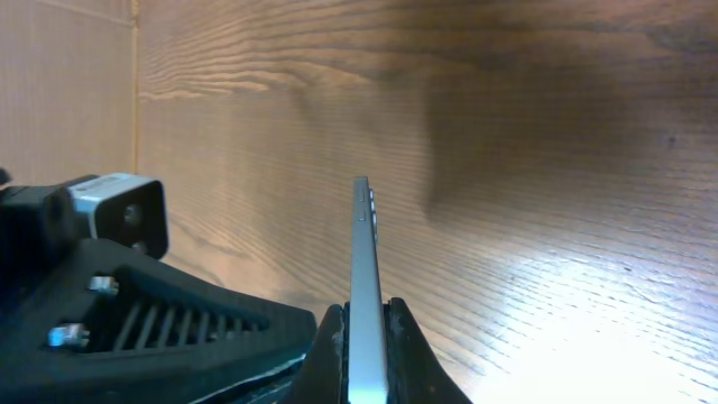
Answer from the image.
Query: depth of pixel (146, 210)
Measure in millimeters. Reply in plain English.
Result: Relative to the camera, pixel (146, 210) sits at a depth of 164 millimetres.
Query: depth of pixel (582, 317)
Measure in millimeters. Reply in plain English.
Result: Relative to the camera, pixel (582, 317) sits at a depth of 179 millimetres.
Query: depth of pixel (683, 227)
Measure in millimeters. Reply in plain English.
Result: Relative to the camera, pixel (683, 227) sits at a depth of 150 millimetres.
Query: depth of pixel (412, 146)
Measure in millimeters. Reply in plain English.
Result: Relative to the camera, pixel (412, 146) sits at a depth of 245 millimetres.
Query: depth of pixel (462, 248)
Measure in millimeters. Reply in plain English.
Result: Relative to the camera, pixel (462, 248) sits at a depth of 222 millimetres.
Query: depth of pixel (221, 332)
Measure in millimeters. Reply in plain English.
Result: Relative to the camera, pixel (221, 332) sits at a depth of 106 millimetres.
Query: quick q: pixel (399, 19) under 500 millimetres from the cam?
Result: Yes.
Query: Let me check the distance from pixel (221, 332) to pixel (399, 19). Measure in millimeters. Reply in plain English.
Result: The distance of pixel (221, 332) from pixel (399, 19) is about 225 millimetres.
